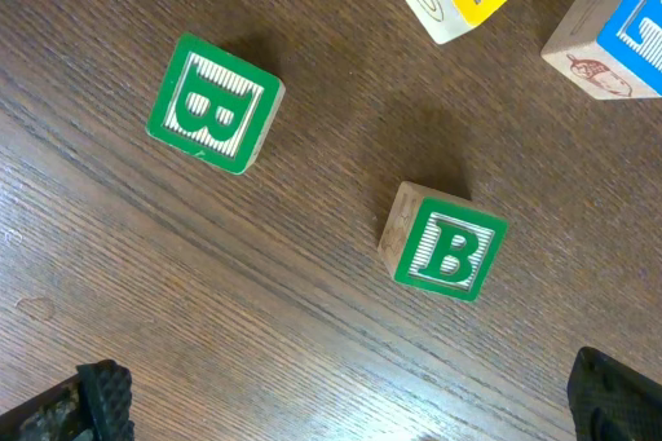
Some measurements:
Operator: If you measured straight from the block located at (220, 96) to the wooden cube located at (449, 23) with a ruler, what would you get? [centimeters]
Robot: Straight line: 7.4 centimeters.
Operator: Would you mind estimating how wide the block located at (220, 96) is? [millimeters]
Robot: Looks like 32 millimeters.
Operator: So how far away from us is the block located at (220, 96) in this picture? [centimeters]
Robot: Maybe 12.0 centimeters.
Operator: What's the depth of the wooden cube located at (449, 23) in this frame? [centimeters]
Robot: The wooden cube located at (449, 23) sits about 13.0 centimeters away.
